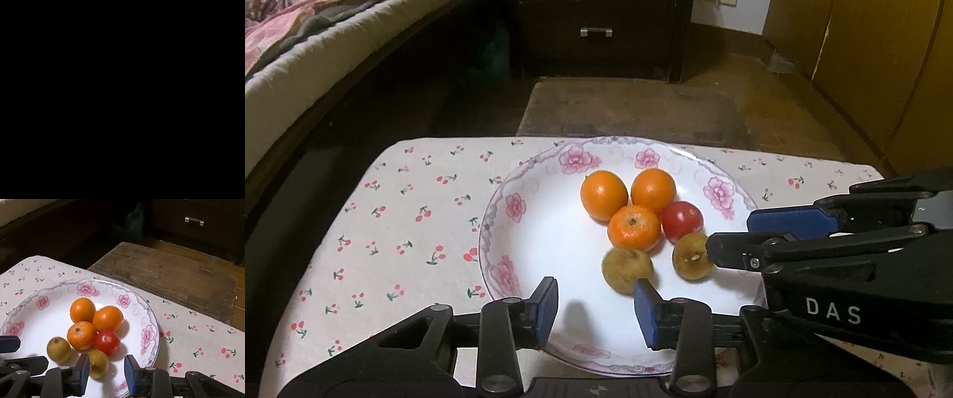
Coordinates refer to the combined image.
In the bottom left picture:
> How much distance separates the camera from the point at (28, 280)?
That's 33.3 centimetres.
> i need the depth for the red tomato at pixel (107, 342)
Roughly 19.7 centimetres.
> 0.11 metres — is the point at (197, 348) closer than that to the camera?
no
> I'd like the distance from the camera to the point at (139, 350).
Roughly 20.4 centimetres.
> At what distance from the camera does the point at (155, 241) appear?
99.5 centimetres, roughly.
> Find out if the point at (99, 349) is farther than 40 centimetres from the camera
no
